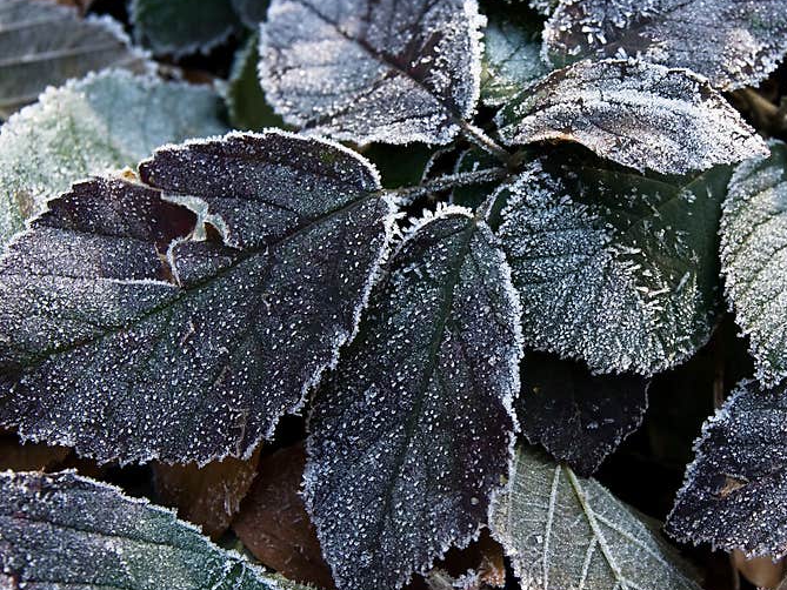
How far off is the brown dried leaf near (282, 521) from whoever took this picture?
[a] 6.6 centimetres
[b] 26.6 centimetres
[c] 13.3 centimetres
[d] 3.3 centimetres
=> b
